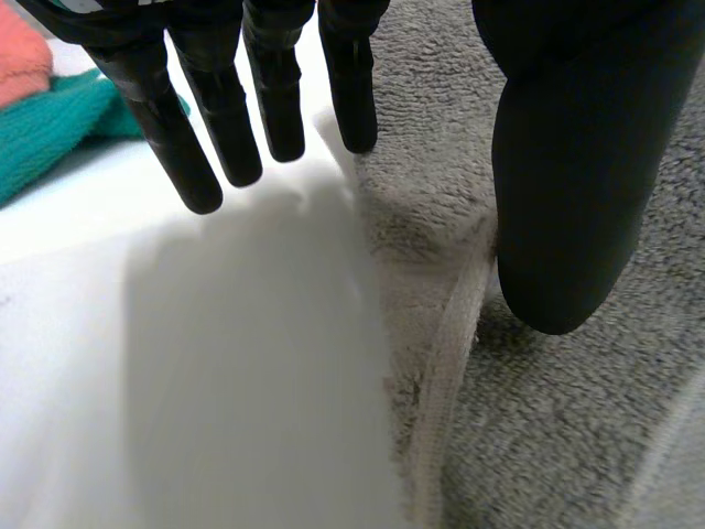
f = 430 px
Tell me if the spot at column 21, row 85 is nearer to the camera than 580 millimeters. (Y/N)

Y

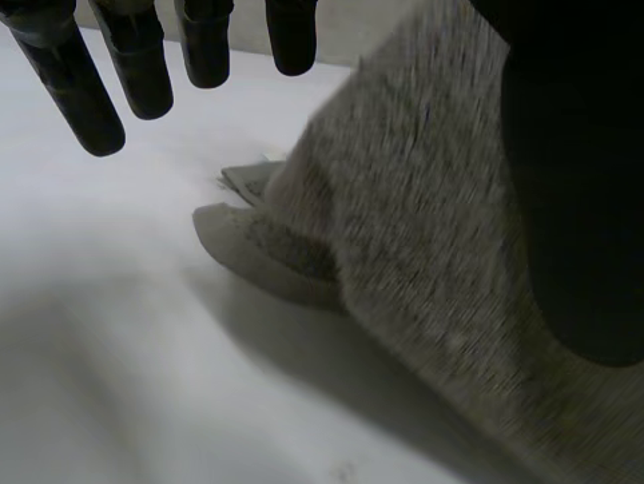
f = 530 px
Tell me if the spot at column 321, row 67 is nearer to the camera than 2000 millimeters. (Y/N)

Y

